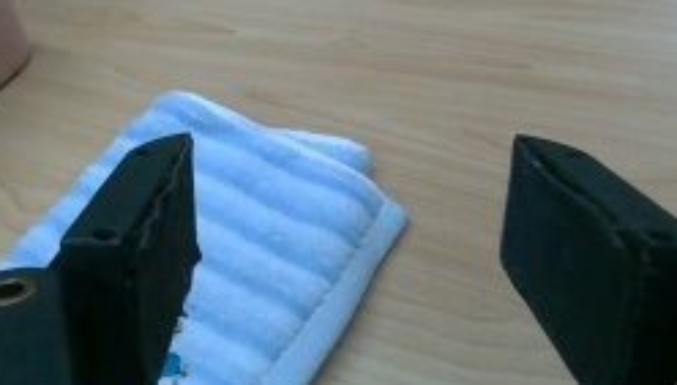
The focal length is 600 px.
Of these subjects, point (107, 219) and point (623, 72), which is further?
point (623, 72)

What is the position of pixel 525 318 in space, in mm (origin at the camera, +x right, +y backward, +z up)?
(68, -227, -45)

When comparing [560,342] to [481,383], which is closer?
[560,342]

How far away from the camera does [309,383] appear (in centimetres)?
21.5

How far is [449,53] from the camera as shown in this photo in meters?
0.331

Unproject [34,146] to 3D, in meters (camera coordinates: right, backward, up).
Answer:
(-0.162, -0.305, 0.025)

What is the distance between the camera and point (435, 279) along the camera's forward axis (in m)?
0.239

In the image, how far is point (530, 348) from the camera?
219 mm

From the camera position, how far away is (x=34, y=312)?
6.1 cm

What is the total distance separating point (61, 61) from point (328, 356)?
0.257 m

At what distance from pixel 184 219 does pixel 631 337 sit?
0.061 metres

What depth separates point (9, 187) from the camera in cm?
28.6

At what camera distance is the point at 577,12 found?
0.348 m

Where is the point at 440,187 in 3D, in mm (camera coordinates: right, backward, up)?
(45, -269, 3)

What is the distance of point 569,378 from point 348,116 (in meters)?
0.154

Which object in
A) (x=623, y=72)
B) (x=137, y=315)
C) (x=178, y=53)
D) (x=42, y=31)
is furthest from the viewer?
(x=42, y=31)

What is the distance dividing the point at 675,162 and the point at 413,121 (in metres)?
0.116

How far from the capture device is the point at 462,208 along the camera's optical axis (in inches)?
10.27

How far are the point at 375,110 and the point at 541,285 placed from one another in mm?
221

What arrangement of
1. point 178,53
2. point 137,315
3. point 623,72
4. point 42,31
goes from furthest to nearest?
point 42,31 → point 178,53 → point 623,72 → point 137,315

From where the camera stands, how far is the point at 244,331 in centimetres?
21.0

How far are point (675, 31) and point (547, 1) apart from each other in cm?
7.0
